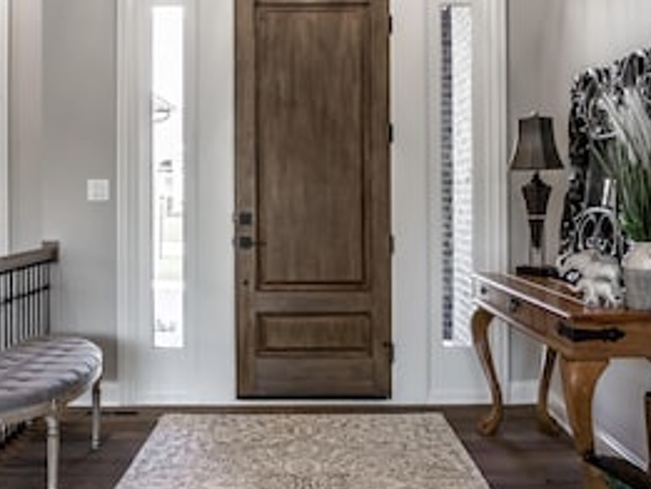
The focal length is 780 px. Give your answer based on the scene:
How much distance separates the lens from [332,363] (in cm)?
425

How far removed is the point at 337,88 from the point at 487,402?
74.1 inches

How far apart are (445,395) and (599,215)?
1.63m

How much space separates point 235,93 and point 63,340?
60.8 inches

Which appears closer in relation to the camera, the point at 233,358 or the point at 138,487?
the point at 138,487

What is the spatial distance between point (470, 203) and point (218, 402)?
1.75 metres

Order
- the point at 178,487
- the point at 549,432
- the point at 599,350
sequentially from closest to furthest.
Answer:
the point at 599,350 → the point at 178,487 → the point at 549,432

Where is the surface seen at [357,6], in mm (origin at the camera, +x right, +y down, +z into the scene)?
(173, -1289, 4115)

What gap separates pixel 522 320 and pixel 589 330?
0.57m

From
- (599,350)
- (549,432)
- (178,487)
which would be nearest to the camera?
(599,350)

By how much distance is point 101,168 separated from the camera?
4156 mm

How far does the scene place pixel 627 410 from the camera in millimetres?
3166

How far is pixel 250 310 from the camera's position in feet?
13.8

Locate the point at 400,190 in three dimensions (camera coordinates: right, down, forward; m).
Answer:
(0.40, -0.30, 4.22)

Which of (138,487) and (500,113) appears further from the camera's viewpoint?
(500,113)

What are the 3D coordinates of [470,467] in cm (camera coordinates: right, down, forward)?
(60, 92, 331)

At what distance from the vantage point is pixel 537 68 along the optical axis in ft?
13.7

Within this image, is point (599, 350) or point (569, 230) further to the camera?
point (569, 230)

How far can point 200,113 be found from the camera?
415 centimetres

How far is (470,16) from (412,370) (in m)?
1.96

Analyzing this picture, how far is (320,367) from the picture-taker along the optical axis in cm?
425

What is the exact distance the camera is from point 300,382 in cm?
425

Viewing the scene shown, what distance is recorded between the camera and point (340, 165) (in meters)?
4.18
